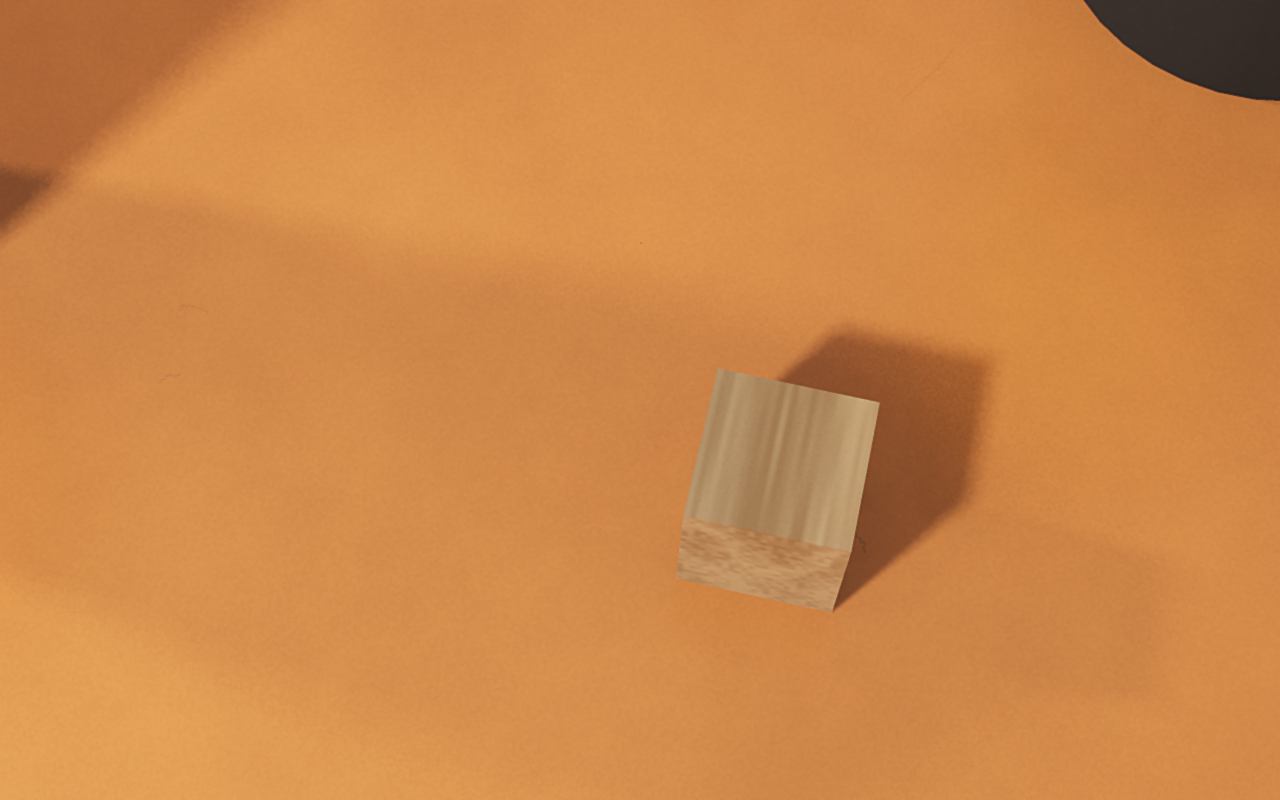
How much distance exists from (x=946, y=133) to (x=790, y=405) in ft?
0.267

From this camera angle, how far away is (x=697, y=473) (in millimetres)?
302

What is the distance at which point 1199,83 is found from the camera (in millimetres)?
369

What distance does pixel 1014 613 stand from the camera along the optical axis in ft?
1.052

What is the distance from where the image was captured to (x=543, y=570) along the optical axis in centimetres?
32.2

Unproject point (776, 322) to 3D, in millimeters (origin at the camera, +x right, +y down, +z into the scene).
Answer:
(24, -13, 344)

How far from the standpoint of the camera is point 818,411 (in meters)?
0.307

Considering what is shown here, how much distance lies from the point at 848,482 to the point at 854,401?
0.014m

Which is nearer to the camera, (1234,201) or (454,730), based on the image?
(454,730)

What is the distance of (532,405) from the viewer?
1.100 ft

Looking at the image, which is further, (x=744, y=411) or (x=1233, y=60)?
(x=1233, y=60)

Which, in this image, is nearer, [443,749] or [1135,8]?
[443,749]

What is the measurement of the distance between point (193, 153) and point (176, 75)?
0.058 feet

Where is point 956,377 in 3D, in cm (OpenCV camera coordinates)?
(5.4, -0.4, 34.0)

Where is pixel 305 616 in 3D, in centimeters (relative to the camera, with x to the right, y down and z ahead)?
(-5.4, 3.5, 31.7)

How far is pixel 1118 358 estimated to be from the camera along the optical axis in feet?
1.124

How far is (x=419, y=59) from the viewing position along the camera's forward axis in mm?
367

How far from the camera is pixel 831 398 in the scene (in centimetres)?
30.8

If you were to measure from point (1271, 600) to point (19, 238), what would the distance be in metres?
0.222
